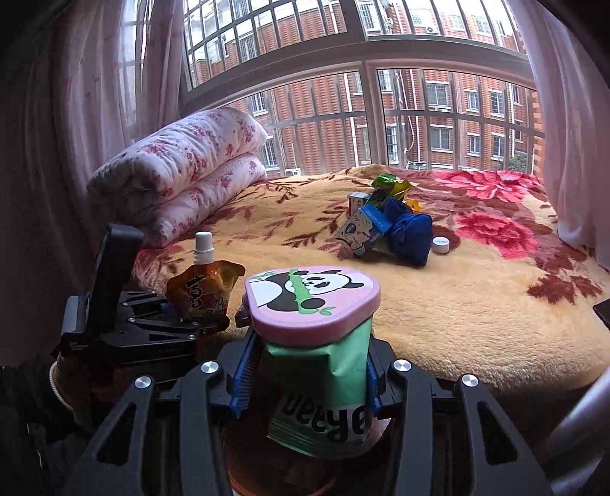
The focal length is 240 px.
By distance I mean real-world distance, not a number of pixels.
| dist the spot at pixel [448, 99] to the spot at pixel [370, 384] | 93 cm. |
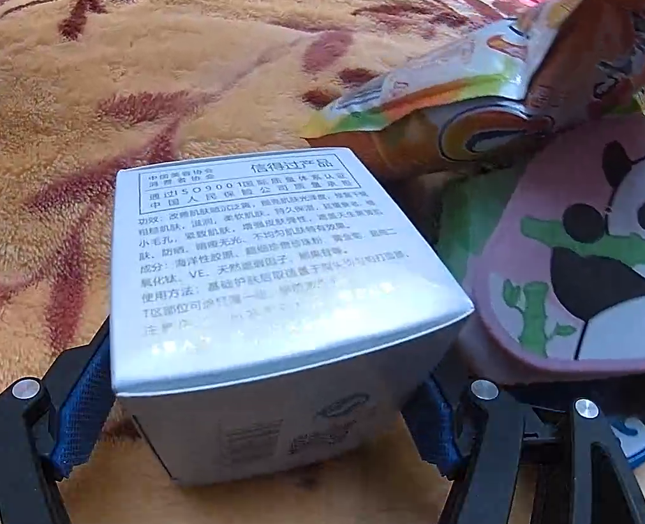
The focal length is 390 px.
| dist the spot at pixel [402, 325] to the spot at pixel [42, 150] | 16 cm. |
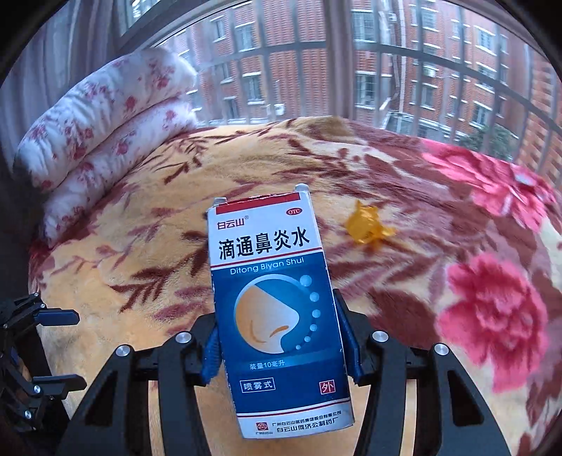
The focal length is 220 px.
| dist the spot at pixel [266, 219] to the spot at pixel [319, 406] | 9 cm. |
